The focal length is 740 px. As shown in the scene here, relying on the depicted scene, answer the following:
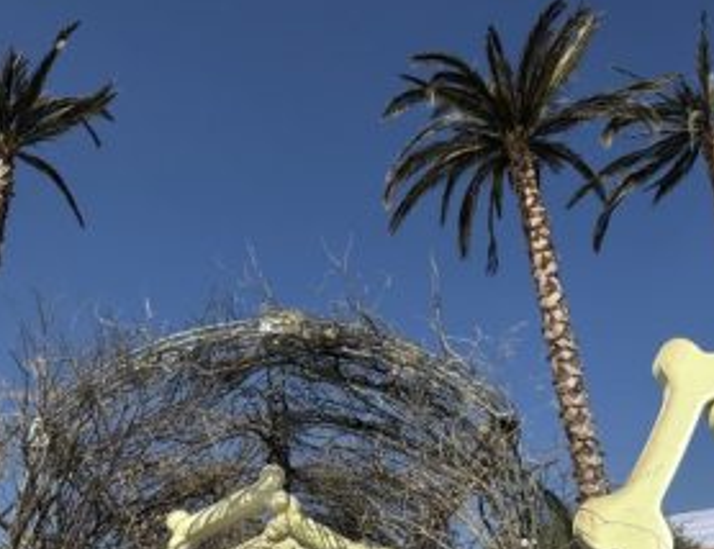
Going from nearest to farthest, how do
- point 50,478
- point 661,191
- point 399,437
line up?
point 50,478 → point 399,437 → point 661,191

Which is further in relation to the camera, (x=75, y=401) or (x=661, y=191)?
(x=661, y=191)

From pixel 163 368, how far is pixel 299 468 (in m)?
3.32

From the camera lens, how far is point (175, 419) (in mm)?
9369

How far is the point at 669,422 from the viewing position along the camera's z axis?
24.9 ft

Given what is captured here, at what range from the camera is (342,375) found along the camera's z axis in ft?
32.1

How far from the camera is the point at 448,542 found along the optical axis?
8.16 meters

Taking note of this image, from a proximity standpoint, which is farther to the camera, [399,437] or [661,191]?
[661,191]

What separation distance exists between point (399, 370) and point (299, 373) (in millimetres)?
1535

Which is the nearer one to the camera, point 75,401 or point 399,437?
point 75,401

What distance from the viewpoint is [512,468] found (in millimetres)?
8196

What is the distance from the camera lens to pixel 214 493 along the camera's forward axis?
37.0ft

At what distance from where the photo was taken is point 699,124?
11.1m

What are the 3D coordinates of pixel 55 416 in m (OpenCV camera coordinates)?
(-3.32, 1.57, 7.69)

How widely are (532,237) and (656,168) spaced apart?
325cm

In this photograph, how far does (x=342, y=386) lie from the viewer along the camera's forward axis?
9.86 meters

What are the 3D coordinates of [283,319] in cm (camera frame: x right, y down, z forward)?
(-97, 62, 946)

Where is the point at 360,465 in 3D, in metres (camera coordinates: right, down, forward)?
(0.03, 2.81, 10.44)

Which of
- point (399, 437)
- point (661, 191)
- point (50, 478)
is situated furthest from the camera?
point (661, 191)

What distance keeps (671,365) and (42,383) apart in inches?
265

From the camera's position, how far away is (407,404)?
938cm

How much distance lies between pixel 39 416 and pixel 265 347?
10.3ft

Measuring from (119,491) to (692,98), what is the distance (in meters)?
9.48
